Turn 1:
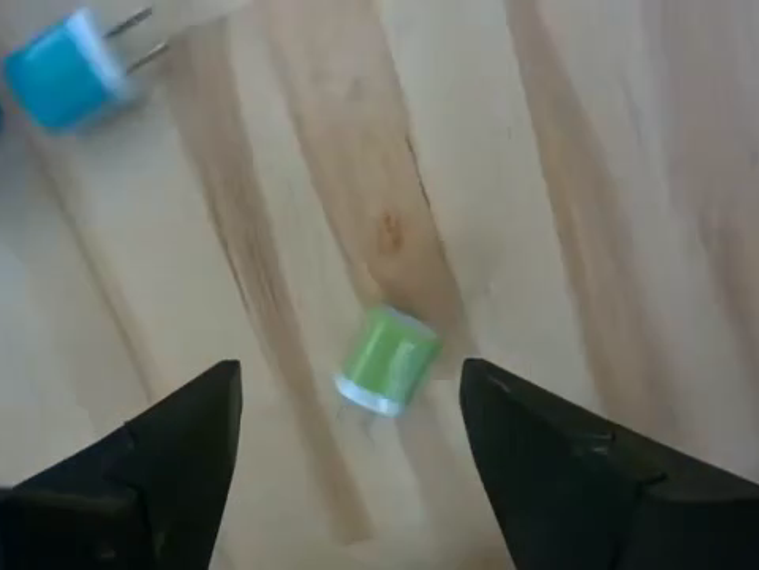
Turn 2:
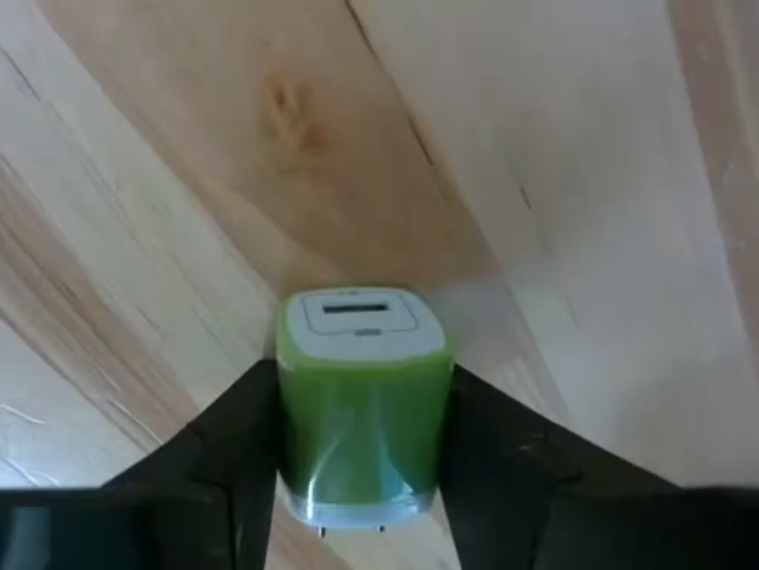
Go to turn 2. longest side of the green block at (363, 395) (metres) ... 0.04
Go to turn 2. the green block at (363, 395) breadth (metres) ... 0.03
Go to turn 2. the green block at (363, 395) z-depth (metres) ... 0.08
